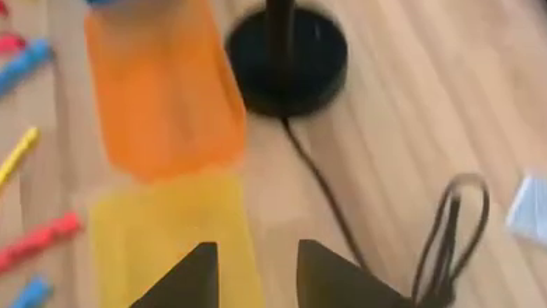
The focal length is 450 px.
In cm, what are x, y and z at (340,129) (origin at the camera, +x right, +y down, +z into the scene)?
(6.4, -2.3, 46.1)

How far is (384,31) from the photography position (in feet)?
1.667

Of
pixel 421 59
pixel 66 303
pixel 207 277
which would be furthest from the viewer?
pixel 421 59

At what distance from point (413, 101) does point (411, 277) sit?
17.6 cm

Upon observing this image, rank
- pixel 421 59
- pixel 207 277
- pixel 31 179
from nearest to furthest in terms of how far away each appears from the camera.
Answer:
pixel 207 277 < pixel 31 179 < pixel 421 59

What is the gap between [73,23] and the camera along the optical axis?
1.714 ft

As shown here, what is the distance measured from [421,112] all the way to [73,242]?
1.195 ft

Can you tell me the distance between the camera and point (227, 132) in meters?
0.461

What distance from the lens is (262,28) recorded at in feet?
1.552

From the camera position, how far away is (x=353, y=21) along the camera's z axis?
0.513m

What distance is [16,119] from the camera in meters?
0.472

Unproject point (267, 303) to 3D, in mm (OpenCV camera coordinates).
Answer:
(-6, 131, 393)

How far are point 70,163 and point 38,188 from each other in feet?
0.135

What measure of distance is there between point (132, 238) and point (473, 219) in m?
0.313

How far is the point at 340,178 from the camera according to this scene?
44.0 cm

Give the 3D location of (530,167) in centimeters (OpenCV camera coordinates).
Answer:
(23.4, 1.3, 44.6)

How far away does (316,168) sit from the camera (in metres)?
0.443

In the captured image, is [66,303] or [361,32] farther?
[361,32]

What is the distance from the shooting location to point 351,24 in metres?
0.512

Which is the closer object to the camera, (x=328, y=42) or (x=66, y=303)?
(x=66, y=303)

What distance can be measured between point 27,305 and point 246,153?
0.249 m

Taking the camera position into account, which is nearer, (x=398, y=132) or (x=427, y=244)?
(x=427, y=244)

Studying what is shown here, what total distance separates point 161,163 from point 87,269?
0.411 feet
